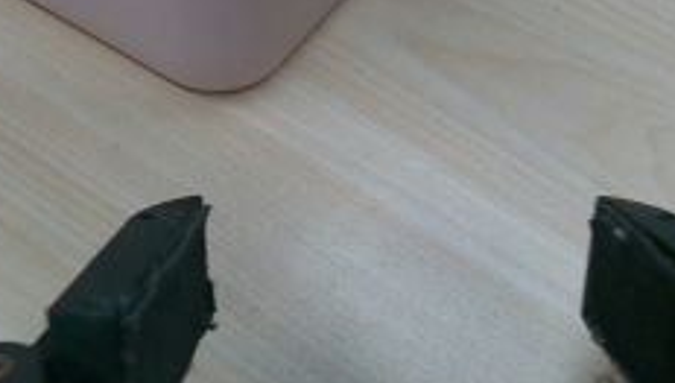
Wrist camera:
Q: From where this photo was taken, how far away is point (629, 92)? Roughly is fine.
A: 190 mm
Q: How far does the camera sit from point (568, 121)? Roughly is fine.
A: 181 mm
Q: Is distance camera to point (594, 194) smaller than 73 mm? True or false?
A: false
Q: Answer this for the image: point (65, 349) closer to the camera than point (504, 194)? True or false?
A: true
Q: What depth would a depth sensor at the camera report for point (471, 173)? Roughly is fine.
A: 167 mm
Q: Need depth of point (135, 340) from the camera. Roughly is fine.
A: 68 mm
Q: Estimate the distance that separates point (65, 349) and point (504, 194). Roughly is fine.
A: 123 mm
